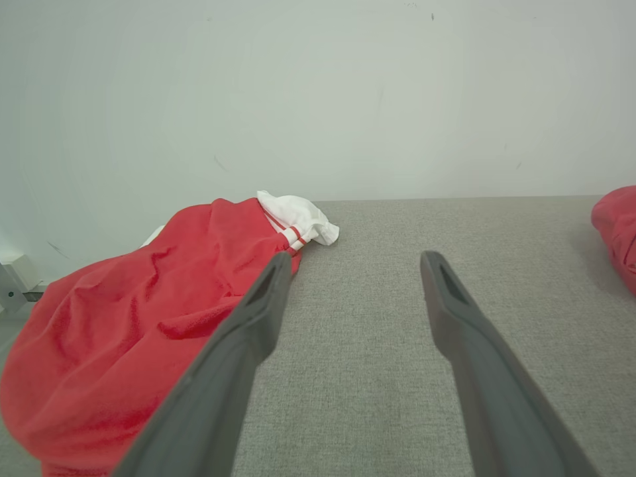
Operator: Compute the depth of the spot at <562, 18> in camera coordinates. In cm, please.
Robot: 47.6cm
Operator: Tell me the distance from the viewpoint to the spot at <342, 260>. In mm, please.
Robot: 334mm
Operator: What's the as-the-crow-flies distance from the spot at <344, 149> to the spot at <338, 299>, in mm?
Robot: 411mm
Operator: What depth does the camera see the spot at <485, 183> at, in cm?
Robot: 61.6cm
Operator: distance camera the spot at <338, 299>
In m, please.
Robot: 0.286m
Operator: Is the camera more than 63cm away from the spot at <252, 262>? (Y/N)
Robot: N
